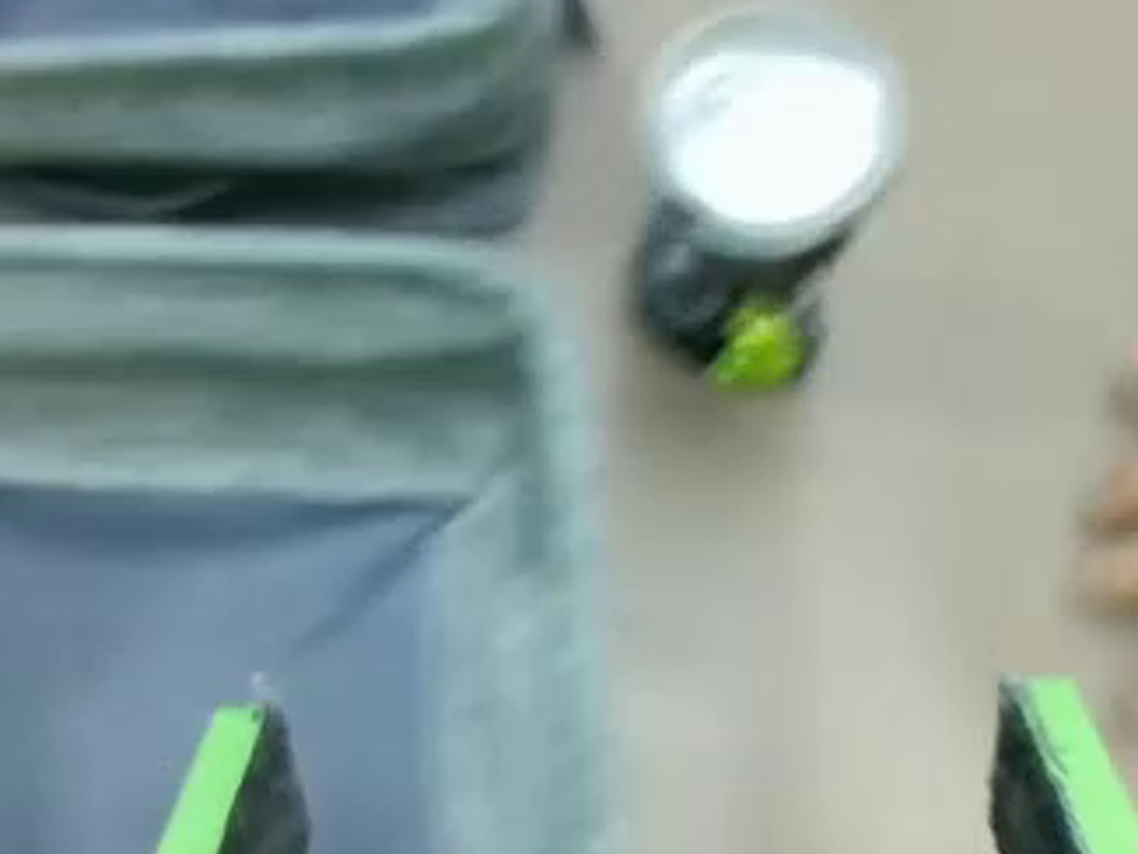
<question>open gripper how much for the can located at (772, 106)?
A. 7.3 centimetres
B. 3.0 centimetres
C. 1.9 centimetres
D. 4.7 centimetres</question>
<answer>D</answer>
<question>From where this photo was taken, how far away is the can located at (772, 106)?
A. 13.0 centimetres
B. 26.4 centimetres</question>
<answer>B</answer>
